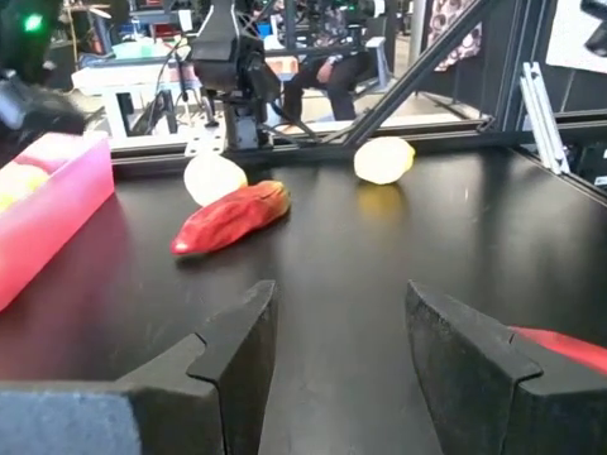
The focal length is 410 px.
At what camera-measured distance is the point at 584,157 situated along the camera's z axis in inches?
22.59

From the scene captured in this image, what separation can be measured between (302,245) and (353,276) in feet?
0.200

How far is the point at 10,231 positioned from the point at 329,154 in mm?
359

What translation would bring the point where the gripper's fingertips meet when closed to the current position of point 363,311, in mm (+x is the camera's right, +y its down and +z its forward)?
(31, 39, 177)

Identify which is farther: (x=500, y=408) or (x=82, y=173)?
(x=82, y=173)

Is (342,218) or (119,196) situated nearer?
(342,218)

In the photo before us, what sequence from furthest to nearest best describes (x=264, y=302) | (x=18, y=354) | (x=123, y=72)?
(x=123, y=72) > (x=18, y=354) > (x=264, y=302)

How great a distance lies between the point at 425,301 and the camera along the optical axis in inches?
3.56

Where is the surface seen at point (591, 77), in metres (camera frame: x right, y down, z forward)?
(1.547, -0.806, 2.165)

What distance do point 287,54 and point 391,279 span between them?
1.431 meters

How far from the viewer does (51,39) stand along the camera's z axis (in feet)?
1.078

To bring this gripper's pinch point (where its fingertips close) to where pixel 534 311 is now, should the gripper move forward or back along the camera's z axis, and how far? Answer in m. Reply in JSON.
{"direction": "forward", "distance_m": 0.167}

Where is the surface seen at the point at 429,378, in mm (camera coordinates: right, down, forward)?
(28, 33, 89)

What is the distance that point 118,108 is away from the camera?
148.9 cm

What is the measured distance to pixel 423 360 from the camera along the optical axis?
0.093 metres

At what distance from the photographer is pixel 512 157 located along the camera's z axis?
1.713 ft

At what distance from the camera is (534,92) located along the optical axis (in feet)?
1.661

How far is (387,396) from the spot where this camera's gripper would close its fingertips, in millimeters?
142

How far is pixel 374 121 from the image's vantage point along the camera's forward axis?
0.535 m

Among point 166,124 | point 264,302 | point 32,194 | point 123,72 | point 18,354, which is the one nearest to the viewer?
point 264,302

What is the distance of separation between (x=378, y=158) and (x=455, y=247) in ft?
0.483

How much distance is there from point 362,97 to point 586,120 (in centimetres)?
256.1

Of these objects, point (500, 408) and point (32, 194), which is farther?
point (32, 194)

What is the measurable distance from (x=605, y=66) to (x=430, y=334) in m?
2.651

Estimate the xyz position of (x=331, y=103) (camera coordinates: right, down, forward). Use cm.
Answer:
(19.5, -84.8, 279.2)

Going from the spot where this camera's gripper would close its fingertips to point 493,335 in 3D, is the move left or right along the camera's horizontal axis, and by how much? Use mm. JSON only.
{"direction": "right", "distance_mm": 23}

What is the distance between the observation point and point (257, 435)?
0.084 metres
